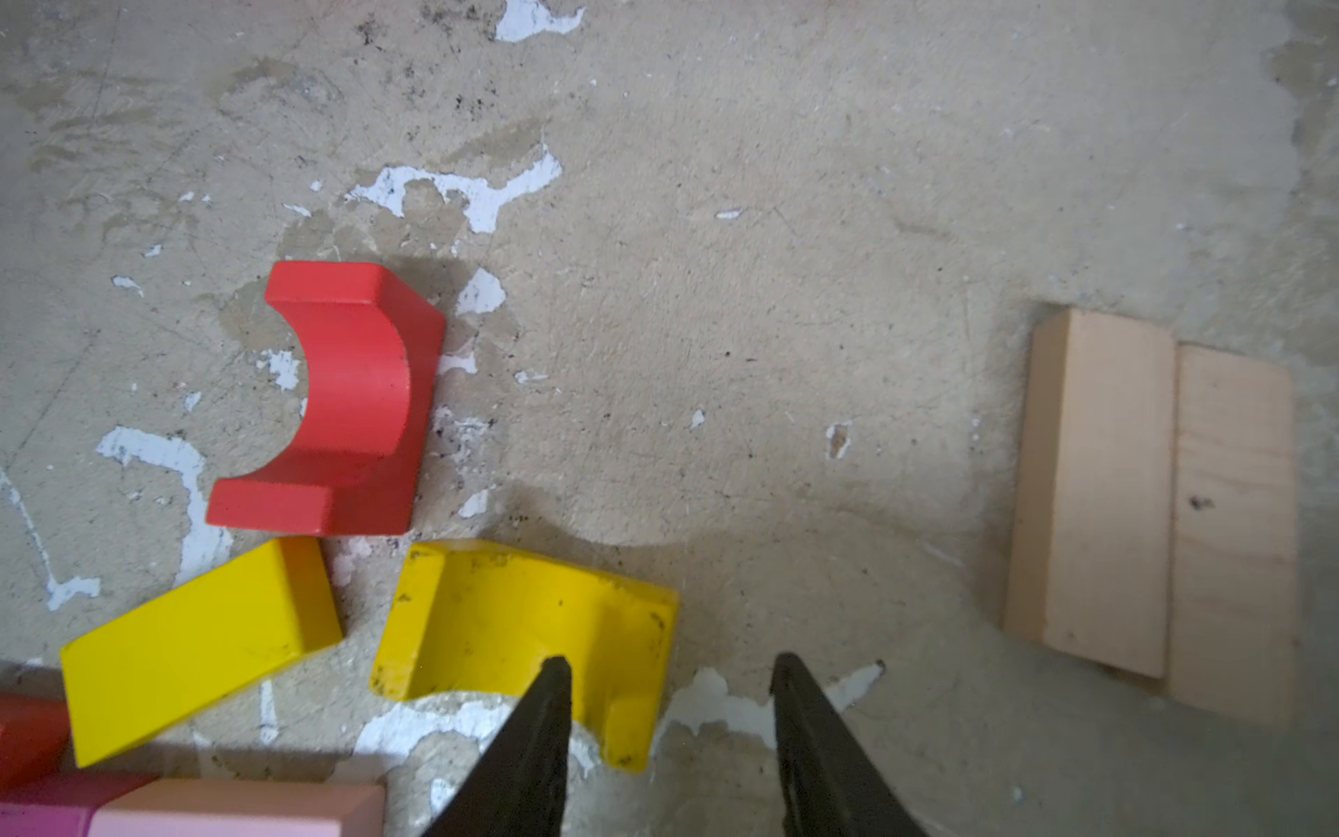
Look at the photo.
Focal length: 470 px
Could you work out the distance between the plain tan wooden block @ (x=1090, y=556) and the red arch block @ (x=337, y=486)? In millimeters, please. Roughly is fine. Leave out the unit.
168
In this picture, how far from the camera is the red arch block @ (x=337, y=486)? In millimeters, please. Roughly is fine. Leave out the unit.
108
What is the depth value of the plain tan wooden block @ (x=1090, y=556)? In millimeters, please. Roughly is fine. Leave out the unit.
102
